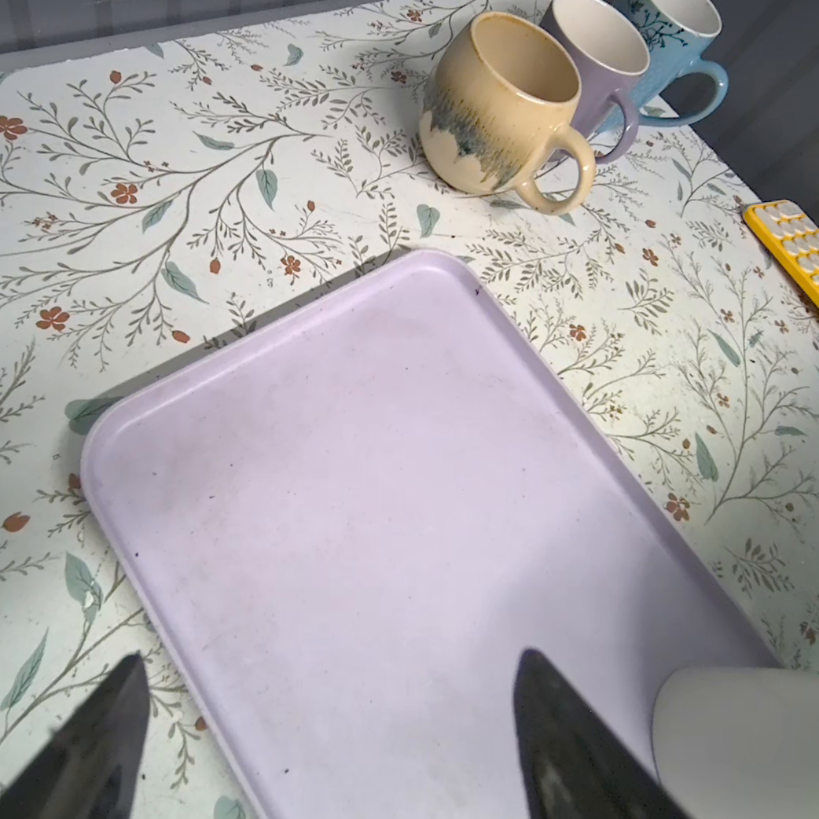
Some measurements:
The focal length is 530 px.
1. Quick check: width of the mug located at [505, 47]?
Roughly 4 inches.
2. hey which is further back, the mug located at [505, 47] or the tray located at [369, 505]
The mug.
